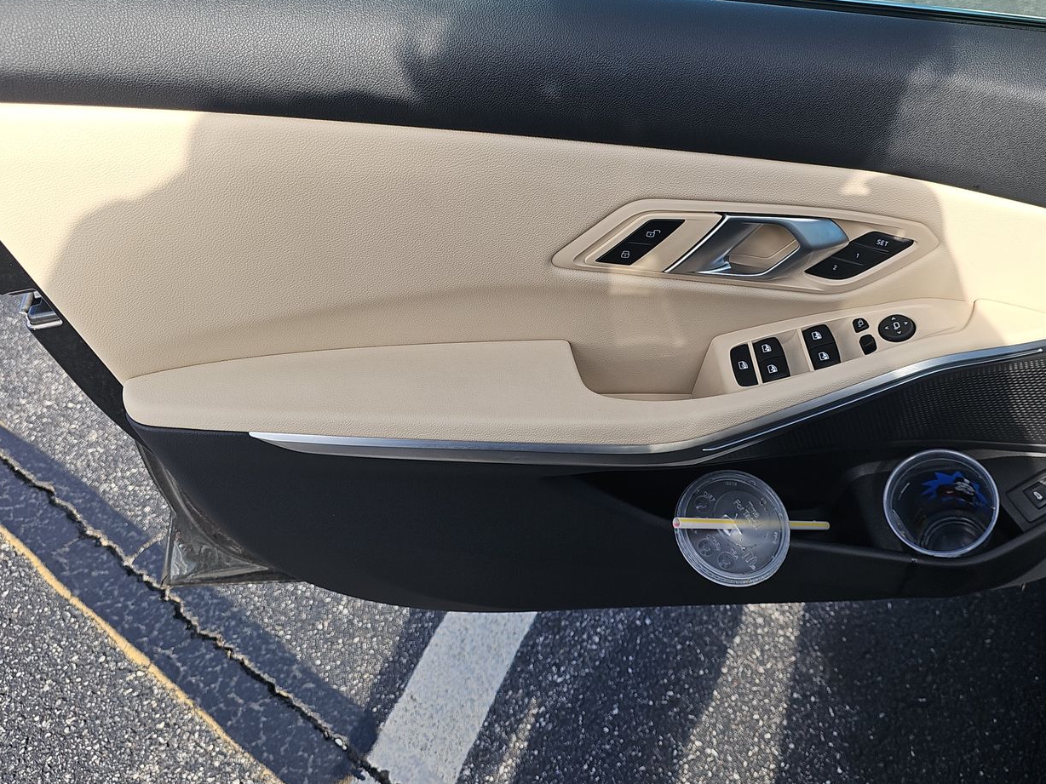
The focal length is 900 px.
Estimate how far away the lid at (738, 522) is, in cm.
75.9
